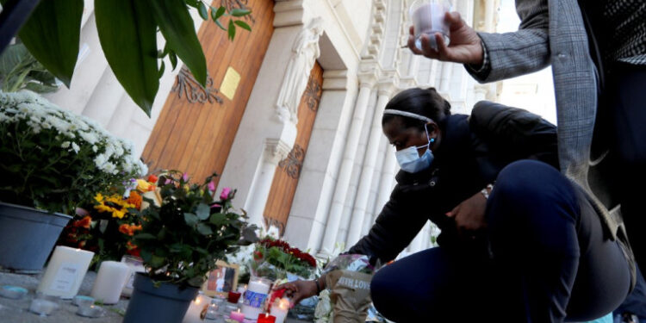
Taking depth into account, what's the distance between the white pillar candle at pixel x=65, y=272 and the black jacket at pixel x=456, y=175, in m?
1.059 meters
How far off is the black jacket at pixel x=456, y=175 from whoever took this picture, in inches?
49.0 inches
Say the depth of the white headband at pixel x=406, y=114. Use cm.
138.2 centimeters
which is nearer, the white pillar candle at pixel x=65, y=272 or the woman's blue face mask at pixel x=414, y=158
the white pillar candle
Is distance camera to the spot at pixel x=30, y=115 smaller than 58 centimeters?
no
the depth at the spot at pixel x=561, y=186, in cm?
80.8 centimeters
